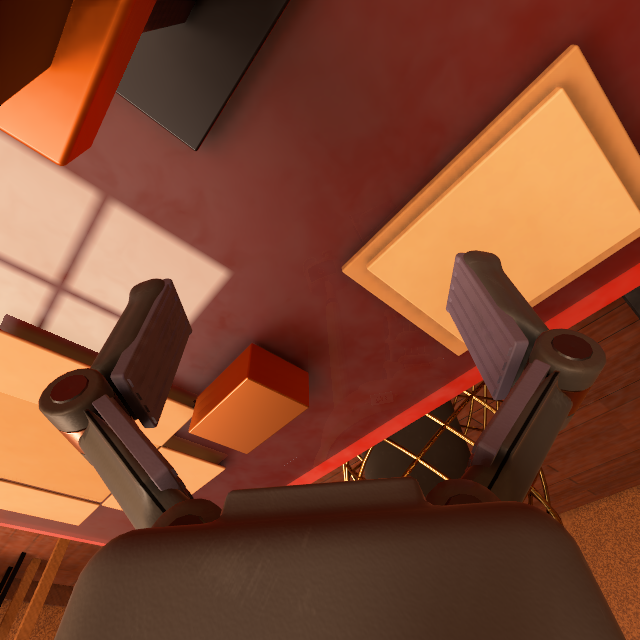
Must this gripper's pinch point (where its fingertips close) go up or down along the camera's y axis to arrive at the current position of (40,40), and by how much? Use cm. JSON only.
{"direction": "up", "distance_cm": 5.0}

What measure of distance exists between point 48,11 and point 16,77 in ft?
0.049

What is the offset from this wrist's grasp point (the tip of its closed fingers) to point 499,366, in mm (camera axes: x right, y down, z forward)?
(51, 23, -32)

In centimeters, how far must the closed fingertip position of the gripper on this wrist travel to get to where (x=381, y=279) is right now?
21.0

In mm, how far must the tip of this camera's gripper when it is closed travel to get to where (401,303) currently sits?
246

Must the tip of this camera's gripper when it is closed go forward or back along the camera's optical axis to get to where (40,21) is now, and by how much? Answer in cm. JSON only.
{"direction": "back", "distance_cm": 6.0}

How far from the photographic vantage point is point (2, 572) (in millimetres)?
2885

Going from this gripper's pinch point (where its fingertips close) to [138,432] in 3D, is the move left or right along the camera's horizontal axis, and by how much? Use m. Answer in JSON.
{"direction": "left", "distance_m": 0.038}

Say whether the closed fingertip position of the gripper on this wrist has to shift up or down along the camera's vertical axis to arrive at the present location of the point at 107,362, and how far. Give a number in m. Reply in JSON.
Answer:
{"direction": "down", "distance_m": 0.021}

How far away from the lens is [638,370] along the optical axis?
161.4 cm

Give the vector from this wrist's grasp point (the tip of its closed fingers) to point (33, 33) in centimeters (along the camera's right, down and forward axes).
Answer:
(-5.7, -4.8, -5.9)

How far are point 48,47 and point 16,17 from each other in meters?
0.018

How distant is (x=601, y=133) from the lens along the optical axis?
27.2 cm

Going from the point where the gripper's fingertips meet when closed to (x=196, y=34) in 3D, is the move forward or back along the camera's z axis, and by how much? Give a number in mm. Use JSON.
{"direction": "forward", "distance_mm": 86}

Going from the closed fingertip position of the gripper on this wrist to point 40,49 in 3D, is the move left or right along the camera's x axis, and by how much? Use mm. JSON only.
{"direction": "left", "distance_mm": 60}

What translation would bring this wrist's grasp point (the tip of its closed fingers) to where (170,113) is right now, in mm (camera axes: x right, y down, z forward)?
(-97, -127, 113)

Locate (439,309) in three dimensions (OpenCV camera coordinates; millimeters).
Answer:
(115, -10, 362)

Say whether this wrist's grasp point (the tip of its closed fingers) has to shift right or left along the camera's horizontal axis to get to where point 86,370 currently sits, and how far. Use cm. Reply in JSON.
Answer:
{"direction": "left", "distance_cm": 5.8}

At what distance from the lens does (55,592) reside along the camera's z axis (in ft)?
10.103

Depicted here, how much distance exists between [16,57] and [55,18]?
0.53 inches
